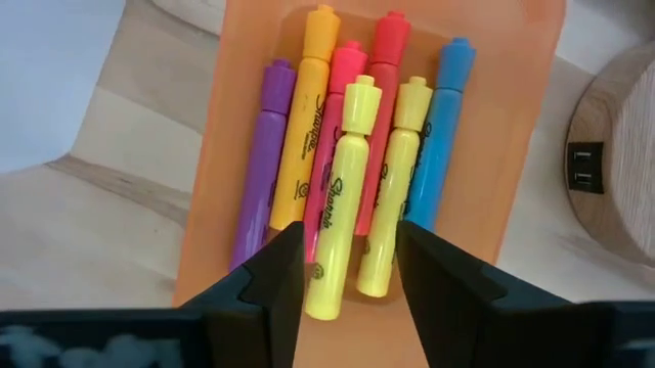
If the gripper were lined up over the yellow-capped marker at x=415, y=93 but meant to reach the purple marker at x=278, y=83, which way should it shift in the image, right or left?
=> left
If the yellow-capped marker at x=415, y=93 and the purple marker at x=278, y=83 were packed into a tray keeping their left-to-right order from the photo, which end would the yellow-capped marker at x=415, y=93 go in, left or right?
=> right
